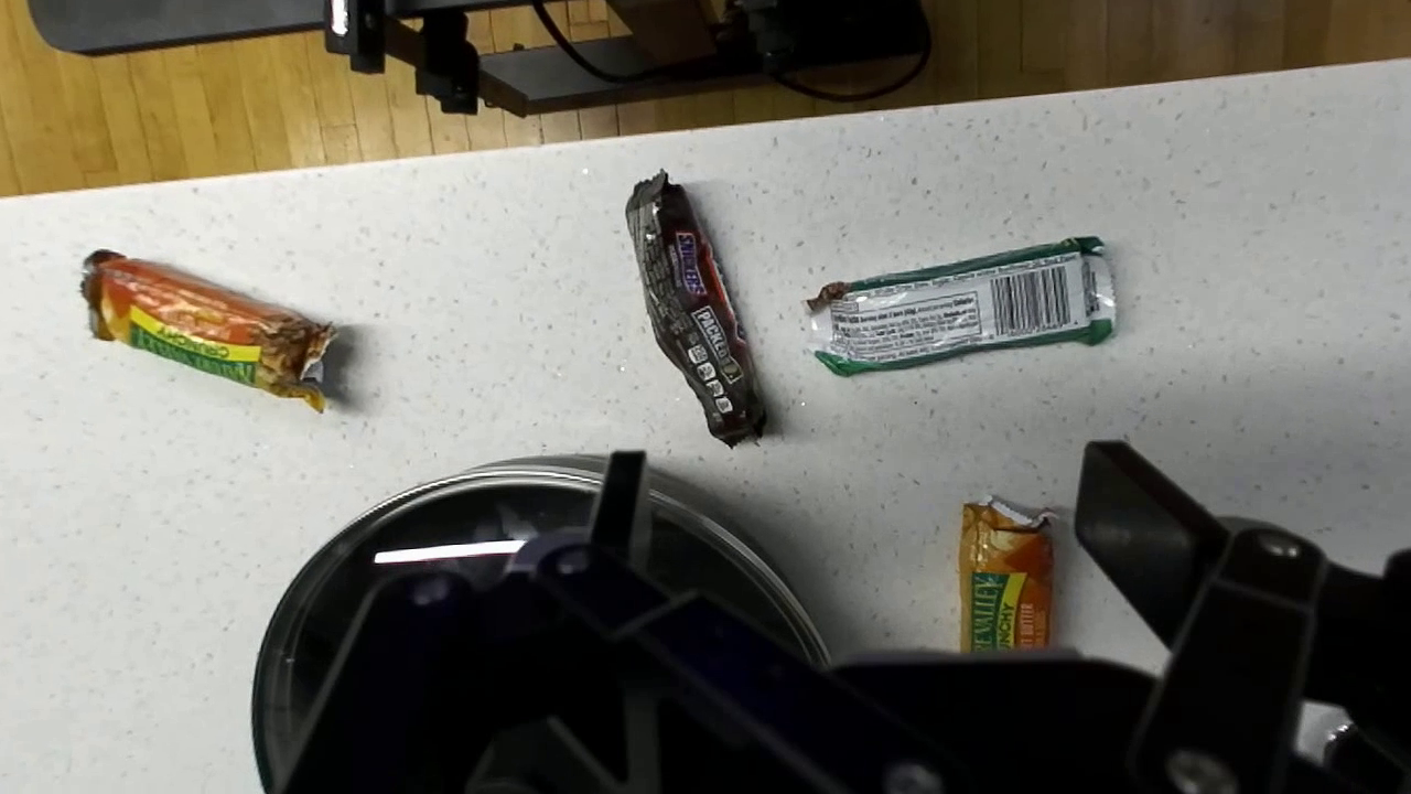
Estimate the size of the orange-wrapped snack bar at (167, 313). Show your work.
Real span ≈ 12.2 cm
Endpoints: (81, 285), (321, 364)
Span in pixels = √((321 − 81)² + (364 − 285)²) = 253 px
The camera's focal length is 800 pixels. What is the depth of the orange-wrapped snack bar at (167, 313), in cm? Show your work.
Distance = focal length × real span ÷ span in pixels = 800 × 12.2 ÷ 253 = 38.6 cm
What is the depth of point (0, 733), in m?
0.472
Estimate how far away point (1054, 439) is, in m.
0.381
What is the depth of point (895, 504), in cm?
39.5
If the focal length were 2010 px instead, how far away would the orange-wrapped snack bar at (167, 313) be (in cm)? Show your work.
Distance = focal length × real span ÷ span in pixels = 2010 × 12.2 ÷ 253 = 96.9 cm
